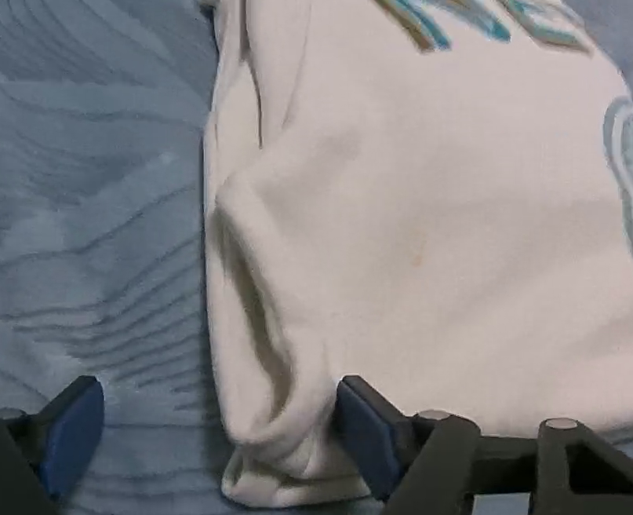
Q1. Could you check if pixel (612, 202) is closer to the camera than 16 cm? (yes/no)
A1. No.

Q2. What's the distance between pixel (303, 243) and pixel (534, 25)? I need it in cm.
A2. roughly 21.6 cm

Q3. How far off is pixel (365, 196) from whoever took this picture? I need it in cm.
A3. 16.8 cm.

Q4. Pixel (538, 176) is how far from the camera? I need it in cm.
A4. Somewhere near 19.7 cm.

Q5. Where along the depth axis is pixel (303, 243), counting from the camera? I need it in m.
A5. It's about 0.153 m away.

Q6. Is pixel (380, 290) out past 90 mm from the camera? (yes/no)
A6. Yes.

